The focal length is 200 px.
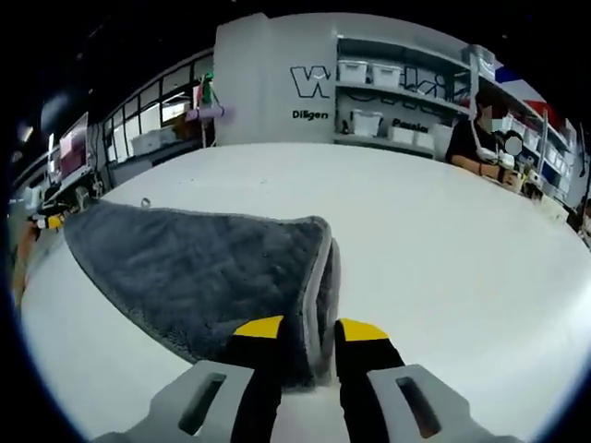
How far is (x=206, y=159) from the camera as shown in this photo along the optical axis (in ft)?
2.093

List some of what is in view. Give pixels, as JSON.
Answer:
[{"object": "towel", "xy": [194, 268]}, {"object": "seated person", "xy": [480, 138]}]

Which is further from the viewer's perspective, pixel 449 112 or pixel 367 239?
pixel 449 112

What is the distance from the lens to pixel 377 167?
1.600 ft

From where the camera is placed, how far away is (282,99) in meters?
2.092

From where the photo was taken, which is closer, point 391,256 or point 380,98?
point 391,256

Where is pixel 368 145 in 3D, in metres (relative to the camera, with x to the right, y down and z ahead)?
(0.760, -1.042, 2.145)

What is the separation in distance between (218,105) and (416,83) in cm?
249.6

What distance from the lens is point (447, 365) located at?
0.266 ft

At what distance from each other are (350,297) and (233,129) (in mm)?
2767

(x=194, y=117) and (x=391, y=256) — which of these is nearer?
(x=391, y=256)

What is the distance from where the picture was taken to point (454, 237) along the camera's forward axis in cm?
20.9

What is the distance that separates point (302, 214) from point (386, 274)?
5.28 inches

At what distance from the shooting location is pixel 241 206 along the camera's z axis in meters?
0.277

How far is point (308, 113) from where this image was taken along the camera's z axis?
2.172 m

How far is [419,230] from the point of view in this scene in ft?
0.735

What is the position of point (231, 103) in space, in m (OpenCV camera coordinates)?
(-1.010, -1.705, 2.081)

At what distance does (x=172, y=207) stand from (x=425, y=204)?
44.4cm
